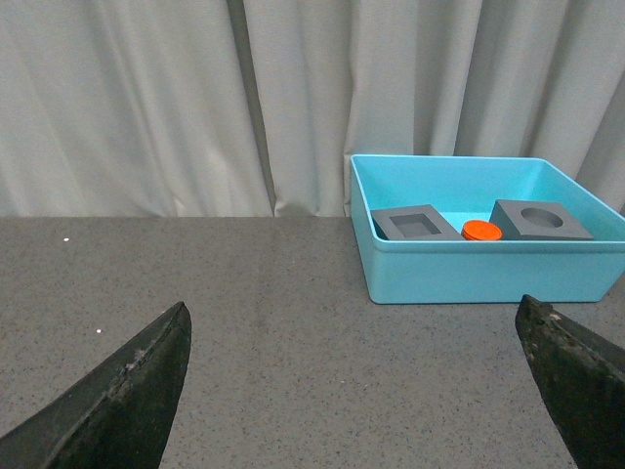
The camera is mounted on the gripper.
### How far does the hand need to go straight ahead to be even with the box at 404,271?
About 0.290 metres along the axis.

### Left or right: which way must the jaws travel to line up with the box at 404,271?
I'd say right.

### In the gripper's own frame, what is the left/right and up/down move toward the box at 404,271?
Go 0.096 metres right and 0.186 metres down.

